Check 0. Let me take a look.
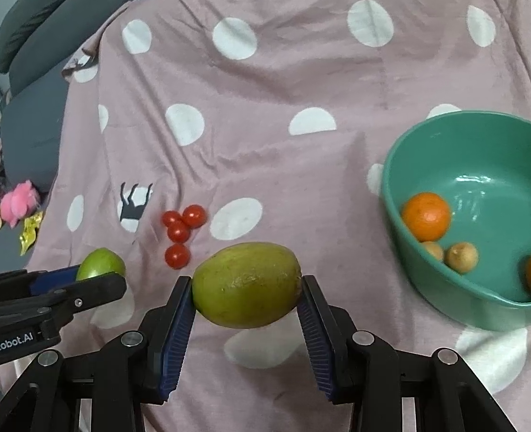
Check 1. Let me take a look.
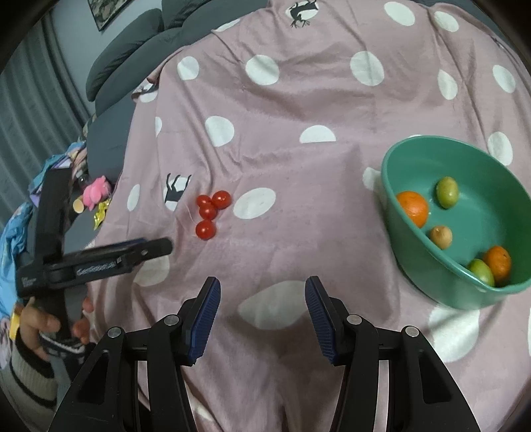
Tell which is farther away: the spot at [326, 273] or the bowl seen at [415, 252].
the spot at [326, 273]
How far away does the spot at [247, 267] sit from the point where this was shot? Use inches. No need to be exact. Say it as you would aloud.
nine inches
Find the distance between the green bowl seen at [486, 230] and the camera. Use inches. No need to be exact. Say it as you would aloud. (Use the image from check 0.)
nine inches
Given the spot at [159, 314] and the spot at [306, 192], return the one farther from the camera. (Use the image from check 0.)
the spot at [306, 192]
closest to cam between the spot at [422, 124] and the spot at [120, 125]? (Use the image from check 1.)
the spot at [422, 124]
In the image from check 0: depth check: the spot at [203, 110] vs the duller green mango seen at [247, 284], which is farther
the spot at [203, 110]
